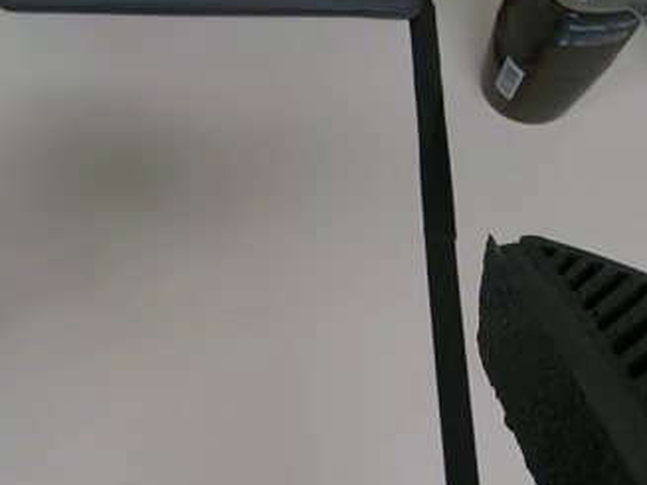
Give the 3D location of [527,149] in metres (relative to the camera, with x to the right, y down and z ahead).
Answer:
(0.131, -0.060, 0.510)

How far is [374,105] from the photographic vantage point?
0.515m

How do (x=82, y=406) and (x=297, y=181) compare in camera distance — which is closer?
(x=82, y=406)

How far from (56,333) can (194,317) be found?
0.080 meters

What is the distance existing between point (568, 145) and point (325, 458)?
25.5 centimetres

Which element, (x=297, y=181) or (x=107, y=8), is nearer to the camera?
(x=297, y=181)

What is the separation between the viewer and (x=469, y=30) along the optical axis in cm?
54.5

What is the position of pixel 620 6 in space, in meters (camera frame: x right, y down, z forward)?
(0.152, -0.121, 0.404)

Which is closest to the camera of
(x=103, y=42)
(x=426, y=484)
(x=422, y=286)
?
(x=426, y=484)

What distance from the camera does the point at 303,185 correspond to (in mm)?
489

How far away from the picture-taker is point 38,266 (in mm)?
456

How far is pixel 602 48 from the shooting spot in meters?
0.431

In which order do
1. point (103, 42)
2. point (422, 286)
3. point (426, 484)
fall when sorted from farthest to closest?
point (103, 42)
point (422, 286)
point (426, 484)

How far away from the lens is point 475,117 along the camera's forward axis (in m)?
0.517

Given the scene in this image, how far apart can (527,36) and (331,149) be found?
0.448 ft

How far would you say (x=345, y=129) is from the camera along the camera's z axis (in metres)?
0.507

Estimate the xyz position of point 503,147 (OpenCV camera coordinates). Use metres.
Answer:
(0.116, -0.062, 0.509)

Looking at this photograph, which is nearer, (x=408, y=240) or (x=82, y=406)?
(x=82, y=406)

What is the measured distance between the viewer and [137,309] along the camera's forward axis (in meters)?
0.450

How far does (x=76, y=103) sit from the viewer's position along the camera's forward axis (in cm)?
50.1

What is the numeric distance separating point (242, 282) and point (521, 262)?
1.195 ft

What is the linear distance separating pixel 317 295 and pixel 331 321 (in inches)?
0.69

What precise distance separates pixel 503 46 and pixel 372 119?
0.307 feet
